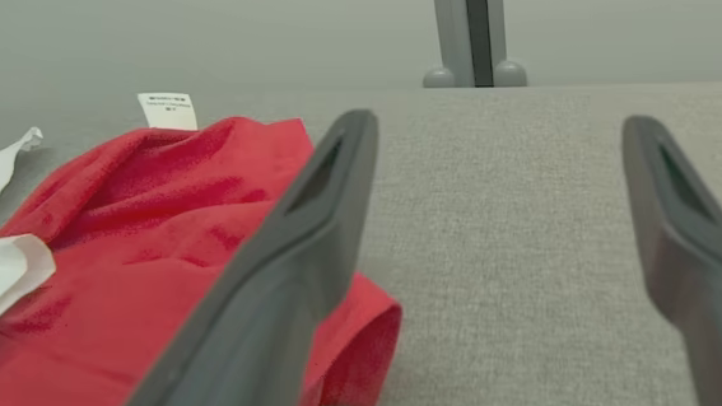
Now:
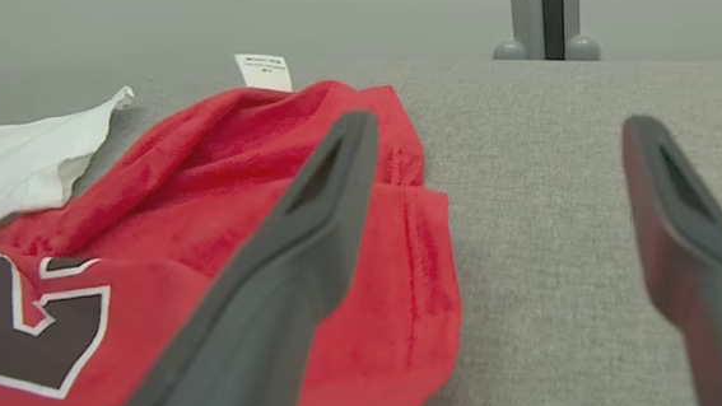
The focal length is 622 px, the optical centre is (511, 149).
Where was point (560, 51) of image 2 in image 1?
[489, 77]
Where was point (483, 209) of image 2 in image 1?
[381, 236]
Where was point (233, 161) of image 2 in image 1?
[137, 199]
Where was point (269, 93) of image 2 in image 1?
[172, 132]
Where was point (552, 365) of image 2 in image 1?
[433, 383]
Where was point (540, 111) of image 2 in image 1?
[446, 138]
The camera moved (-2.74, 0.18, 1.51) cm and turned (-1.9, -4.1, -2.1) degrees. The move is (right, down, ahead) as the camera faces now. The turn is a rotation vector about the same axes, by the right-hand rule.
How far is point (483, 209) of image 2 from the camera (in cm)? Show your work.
In image 1: (381, 236)
Lens distortion: small
Corrected for the turn = (381, 236) rotated by (1.9, 4.1, 2.1) degrees = (425, 210)
Shift in x = 425 - 483 = -58 px
Pixels from centre = 425 - 511 = -86 px
Depth = (focal length * move right - pixels from centre * move ahead) / shift = (622 * (-2.74) - (-86) * 1.51) / (-58) = (-1704.28 - (-129.86)) / (-58) = -1574.42 / (-58) = 27.1 cm
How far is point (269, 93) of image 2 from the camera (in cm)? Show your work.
In image 1: (172, 132)
Lens distortion: small
Corrected for the turn = (172, 132) rotated by (1.9, 4.1, 2.1) degrees = (228, 101)
Shift in x = 228 - 269 = -41 px
Pixels from centre = 228 - 511 = -283 px
Depth = (focal length * move right - pixels from centre * move ahead) / shift = (622 * (-2.74) - (-283) * 1.51) / (-41) = (-1704.28 - (-427.33)) / (-41) = -1276.95 / (-41) = 31.1 cm
